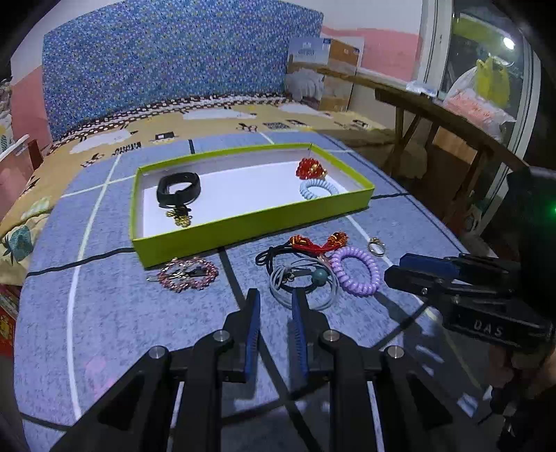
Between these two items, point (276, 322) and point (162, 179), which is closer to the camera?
point (276, 322)

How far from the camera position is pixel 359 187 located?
0.899ft

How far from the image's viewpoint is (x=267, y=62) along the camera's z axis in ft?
3.630

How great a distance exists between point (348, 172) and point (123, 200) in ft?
1.031

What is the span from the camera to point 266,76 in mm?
1189

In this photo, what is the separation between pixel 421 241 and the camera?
0.234m

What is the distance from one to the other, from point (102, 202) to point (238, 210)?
0.656 ft

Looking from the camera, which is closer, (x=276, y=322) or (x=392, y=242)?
(x=276, y=322)

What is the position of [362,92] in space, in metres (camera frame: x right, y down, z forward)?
(0.597, -1.001, 1.122)

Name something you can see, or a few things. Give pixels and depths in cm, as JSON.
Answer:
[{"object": "blue cloth", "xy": [121, 313], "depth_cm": 12.8}]

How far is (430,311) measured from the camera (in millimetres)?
159

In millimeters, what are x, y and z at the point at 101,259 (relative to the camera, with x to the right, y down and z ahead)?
(-171, 20, 159)

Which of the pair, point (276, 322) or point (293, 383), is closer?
point (293, 383)

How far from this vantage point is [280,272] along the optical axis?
0.169 metres

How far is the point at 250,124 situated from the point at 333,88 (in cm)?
77.4

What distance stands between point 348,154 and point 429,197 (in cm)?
98.3

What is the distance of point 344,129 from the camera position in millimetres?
858

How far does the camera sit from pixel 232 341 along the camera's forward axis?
0.075 metres
